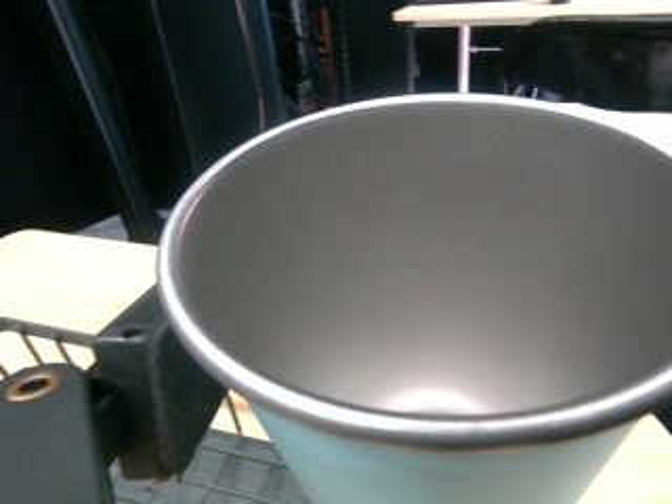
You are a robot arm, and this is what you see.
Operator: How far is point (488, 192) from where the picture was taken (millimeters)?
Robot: Along the camera's viewing axis, point (488, 192) is 109 mm out.
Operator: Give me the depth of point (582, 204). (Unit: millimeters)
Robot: Looking through the camera, point (582, 204) is about 90 mm away.
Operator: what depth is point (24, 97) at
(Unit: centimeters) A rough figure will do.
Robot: The z-distance from the camera to point (24, 97) is 134 cm.
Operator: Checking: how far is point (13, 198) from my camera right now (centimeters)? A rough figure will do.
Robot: Looking through the camera, point (13, 198) is about 135 cm away.
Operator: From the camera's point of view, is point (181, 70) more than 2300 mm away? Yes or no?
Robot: no
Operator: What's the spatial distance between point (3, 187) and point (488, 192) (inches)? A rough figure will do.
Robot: Between point (3, 187) and point (488, 192), the distance is 61 in.
